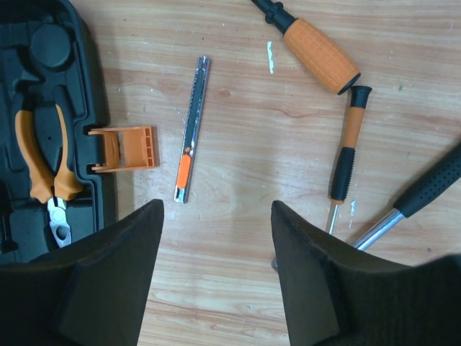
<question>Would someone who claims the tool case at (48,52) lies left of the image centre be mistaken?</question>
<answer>no</answer>
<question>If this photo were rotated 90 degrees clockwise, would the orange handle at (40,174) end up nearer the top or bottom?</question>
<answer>top</answer>
